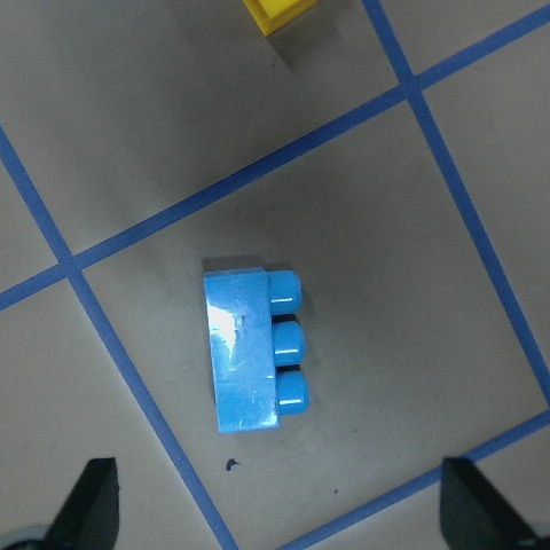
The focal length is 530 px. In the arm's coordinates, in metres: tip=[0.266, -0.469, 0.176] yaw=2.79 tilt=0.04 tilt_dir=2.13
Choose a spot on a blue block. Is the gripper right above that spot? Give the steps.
Blue block: at (250, 344)
Spot straight below the gripper: (255, 341)
Offset right in the image ~ -0.003 m
Offset up in the image ~ -0.001 m
Image right, in the arm's axes = (cos(yaw), sin(yaw)) = (cos(2.79), sin(2.79)) = (-0.939, 0.344)
Image up, in the arm's axes = (-sin(yaw), cos(yaw)) = (-0.344, -0.939)
Move = offset right * image right + offset up * image up = -0.003 * (-0.939, 0.344) + (-0.001) * (-0.344, -0.939) = (0.003, 0.000) m
New position = tip + move = (0.266, -0.469) + (0.003, 0.000) = (0.269, -0.469) m
Distance to move = sqrt(0.003**2 + 0.000**2) = 0.003 m
Lined up (within 0.02 m)? 0.003 < 0.02, so yes
